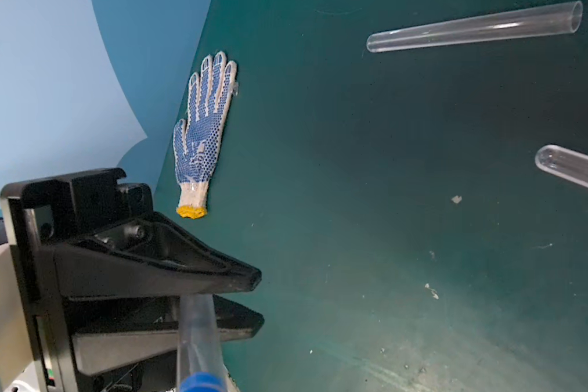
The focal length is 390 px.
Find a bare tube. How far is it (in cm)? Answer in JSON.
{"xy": [554, 20], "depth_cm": 23.2}
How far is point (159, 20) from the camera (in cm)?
60.5
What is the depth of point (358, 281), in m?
0.315
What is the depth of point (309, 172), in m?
0.375
